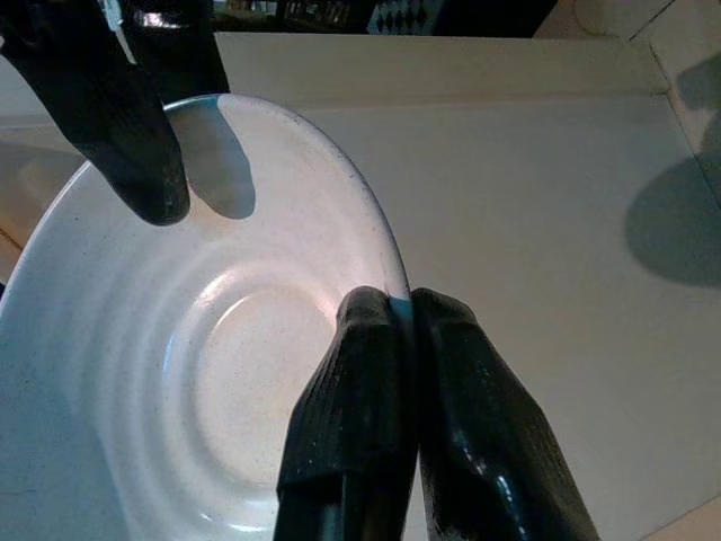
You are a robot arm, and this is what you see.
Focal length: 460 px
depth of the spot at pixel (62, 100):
11 centimetres
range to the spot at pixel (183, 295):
17 centimetres
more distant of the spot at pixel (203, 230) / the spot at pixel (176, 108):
The spot at pixel (203, 230)
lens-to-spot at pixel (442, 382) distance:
7 centimetres
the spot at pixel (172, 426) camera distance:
16 centimetres
